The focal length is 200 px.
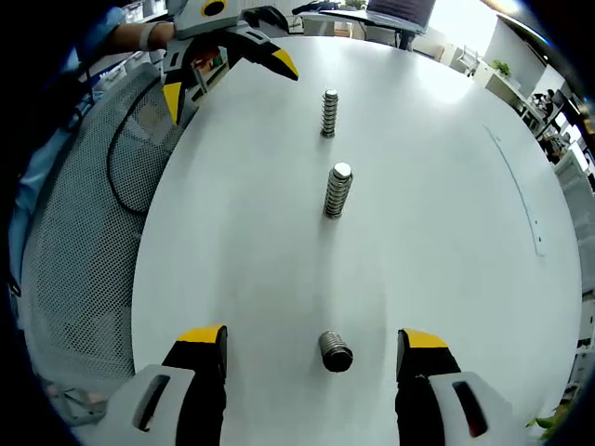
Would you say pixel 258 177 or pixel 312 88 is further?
pixel 312 88

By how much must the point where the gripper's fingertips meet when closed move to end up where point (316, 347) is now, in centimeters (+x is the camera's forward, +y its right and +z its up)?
(1.1, 0.4, -2.4)

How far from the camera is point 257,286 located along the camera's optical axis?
15.3cm

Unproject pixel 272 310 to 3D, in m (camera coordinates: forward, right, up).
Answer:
(0.146, -0.026, -0.058)

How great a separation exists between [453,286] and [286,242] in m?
0.165

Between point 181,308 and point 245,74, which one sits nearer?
point 181,308

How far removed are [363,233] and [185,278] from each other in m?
0.166

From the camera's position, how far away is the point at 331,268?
0.157 meters

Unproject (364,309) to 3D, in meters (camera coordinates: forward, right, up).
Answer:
(0.145, 0.047, -0.058)

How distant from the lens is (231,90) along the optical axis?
10.00 inches

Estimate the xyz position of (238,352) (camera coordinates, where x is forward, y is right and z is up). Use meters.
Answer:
(0.134, -0.055, -0.094)

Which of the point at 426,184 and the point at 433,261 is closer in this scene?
the point at 433,261

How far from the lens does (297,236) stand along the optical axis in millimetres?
166

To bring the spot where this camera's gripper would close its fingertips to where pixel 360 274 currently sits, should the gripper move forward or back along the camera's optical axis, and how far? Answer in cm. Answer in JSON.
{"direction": "forward", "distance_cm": 2.9}

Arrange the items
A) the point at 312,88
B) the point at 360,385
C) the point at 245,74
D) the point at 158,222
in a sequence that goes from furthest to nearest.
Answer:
the point at 245,74 → the point at 312,88 → the point at 158,222 → the point at 360,385

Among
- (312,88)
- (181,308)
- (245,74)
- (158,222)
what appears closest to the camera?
(181,308)

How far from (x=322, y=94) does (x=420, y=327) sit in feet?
1.043

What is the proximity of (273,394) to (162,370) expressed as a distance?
0.091 meters

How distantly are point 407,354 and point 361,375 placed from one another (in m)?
0.049

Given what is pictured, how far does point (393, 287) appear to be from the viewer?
0.150m

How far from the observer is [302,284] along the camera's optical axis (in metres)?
0.153

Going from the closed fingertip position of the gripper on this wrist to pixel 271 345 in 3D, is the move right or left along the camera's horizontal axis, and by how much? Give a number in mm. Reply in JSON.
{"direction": "left", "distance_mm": 32}

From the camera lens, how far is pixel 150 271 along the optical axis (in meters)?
0.155

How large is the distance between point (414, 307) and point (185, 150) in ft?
1.025

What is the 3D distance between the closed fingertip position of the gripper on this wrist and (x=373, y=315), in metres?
0.053

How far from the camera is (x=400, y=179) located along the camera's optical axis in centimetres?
18.5

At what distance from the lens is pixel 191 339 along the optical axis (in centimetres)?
11.2
